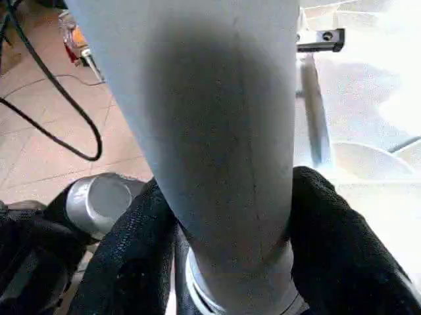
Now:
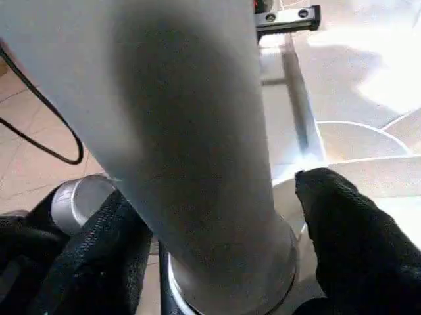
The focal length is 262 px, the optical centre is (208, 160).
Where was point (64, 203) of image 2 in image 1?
[79, 199]
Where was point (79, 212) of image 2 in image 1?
[93, 210]
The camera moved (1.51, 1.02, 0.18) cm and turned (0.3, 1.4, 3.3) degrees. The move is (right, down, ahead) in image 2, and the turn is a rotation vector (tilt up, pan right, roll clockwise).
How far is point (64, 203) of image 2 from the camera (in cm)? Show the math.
In image 1: (79, 199)
Lens distortion: small
Without the rotation = (79, 199) rotated by (-0.3, -1.4, -3.3) degrees = (73, 209)
Disparity in x = 73 − 64 = 9 px, too small to triangulate
Depth by eye ≈ 34.1 cm
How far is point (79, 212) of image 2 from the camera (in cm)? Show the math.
In image 1: (93, 210)
Lens distortion: small
Without the rotation = (93, 210) rotated by (-0.3, -1.4, -3.3) degrees = (88, 219)
Disparity in x = 88 − 79 = 9 px, too small to triangulate
Depth by eye ≈ 33.9 cm
